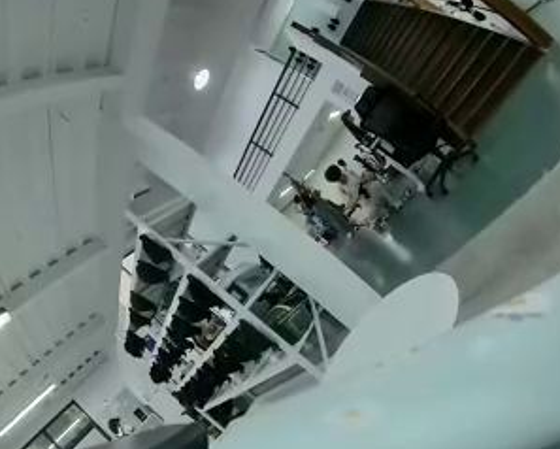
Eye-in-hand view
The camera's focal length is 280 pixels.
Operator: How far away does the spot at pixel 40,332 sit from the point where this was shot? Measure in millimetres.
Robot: ~2687 millimetres
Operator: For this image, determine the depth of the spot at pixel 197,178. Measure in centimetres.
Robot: ~190.7 centimetres
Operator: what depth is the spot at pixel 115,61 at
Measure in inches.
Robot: ~69.6 inches
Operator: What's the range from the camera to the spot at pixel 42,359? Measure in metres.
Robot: ~2.995 metres
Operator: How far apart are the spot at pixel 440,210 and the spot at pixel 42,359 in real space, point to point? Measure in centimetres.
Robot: ~530.6 centimetres
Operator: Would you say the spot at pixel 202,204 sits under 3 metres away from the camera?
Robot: yes
